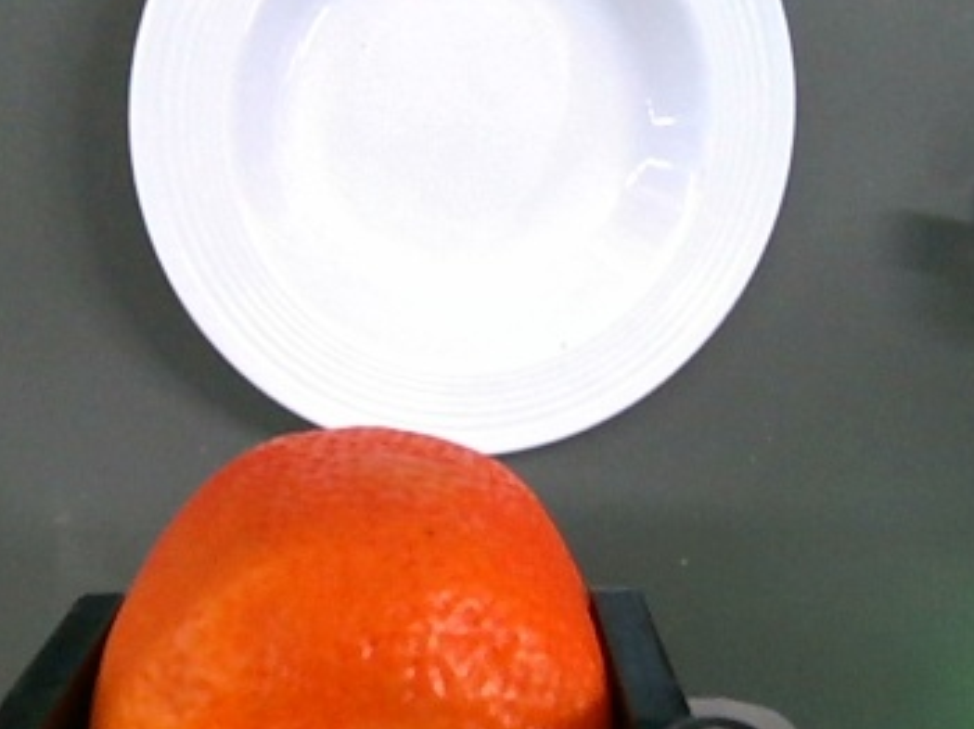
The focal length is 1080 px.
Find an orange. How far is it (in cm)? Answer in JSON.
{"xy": [352, 683], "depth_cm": 11.4}
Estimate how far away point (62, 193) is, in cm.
34.9
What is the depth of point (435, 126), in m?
0.367
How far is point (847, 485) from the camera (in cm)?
44.5
